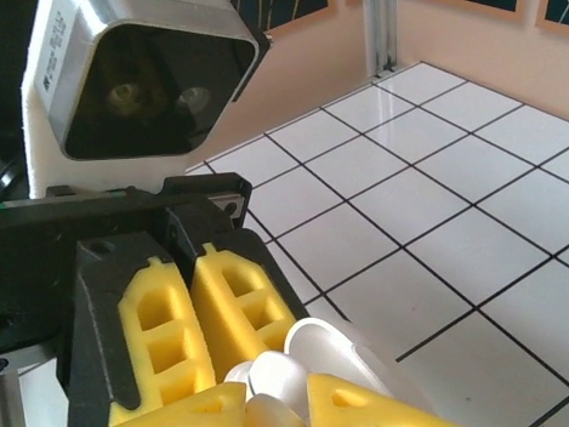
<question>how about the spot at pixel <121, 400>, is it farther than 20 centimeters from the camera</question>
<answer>No.</answer>
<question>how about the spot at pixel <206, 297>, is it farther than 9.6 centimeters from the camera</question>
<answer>Yes.</answer>
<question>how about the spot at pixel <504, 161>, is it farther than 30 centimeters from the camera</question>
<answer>Yes.</answer>
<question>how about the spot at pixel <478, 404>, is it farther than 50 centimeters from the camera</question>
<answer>No.</answer>
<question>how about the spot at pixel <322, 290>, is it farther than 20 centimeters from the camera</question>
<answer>Yes.</answer>
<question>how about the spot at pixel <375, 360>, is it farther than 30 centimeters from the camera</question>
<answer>No.</answer>
